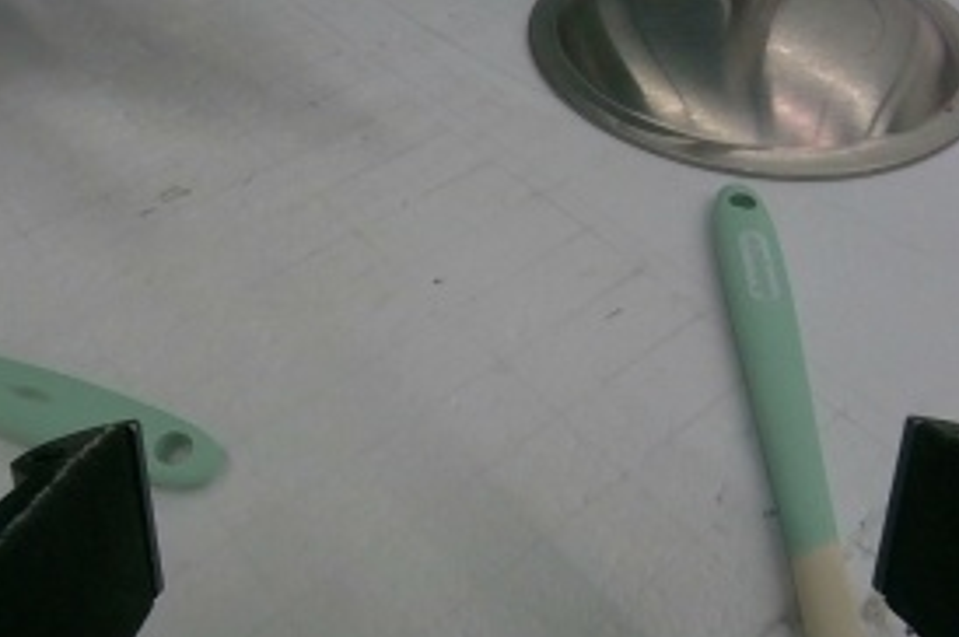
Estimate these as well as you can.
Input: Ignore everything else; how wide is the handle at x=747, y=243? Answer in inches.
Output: 0.5in
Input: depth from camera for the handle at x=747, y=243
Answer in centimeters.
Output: I'd say 18.8cm.
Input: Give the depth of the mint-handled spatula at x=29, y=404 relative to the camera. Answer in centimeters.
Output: Approximately 16.2cm.
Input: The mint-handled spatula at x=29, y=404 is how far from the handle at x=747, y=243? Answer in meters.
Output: Estimated: 0.171m.
